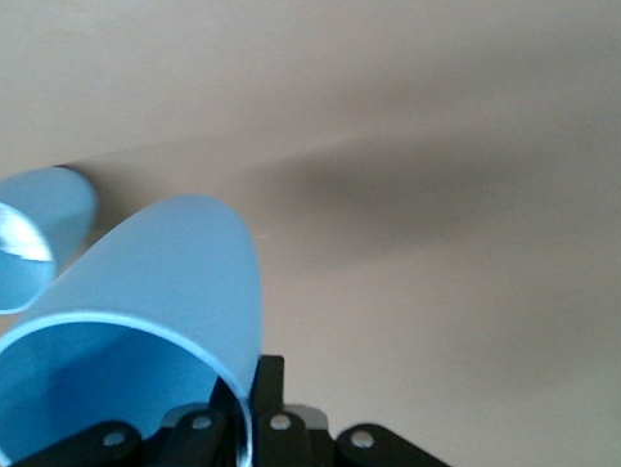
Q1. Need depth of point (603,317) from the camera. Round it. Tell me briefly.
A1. Relative to the camera, point (603,317) sits at a depth of 0.44 meters.

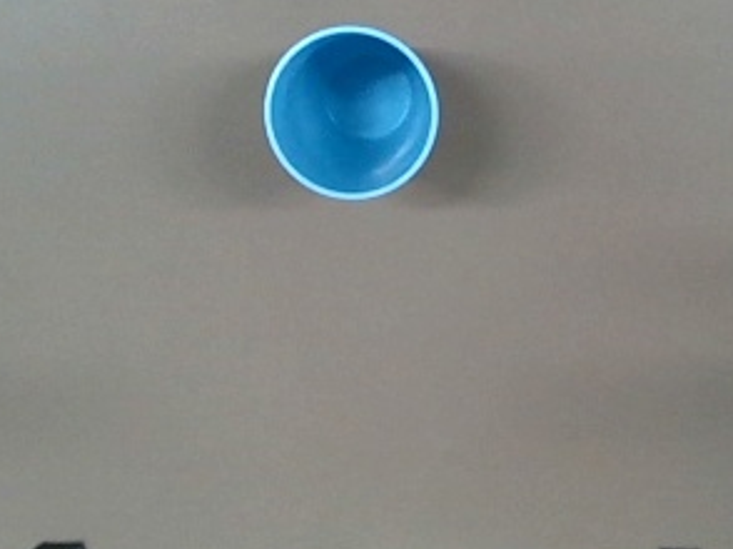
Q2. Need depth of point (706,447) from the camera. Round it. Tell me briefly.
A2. Relative to the camera, point (706,447) sits at a depth of 0.57 meters.

